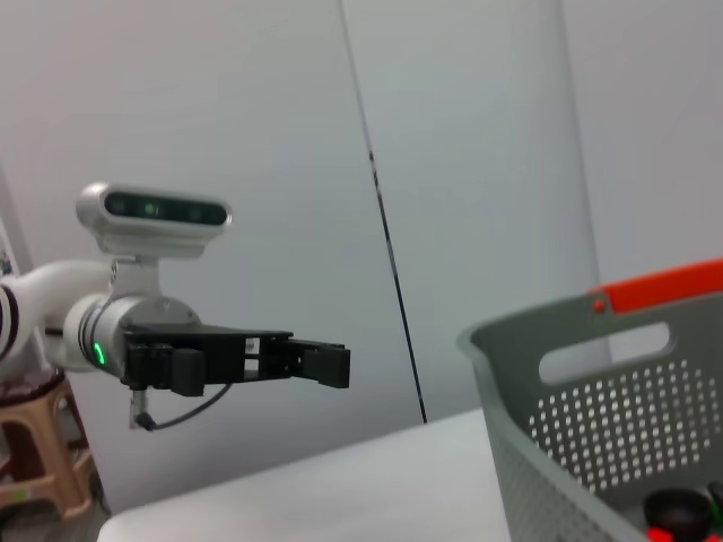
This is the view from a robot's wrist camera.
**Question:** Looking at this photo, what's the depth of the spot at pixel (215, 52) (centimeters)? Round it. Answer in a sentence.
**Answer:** Relative to the camera, the spot at pixel (215, 52) sits at a depth of 73 centimeters.

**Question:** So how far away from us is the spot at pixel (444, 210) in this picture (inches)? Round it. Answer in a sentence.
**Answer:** The spot at pixel (444, 210) is at a depth of 32 inches.

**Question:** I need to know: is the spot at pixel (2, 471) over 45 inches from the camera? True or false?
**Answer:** true

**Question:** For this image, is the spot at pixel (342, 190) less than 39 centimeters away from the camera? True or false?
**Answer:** false

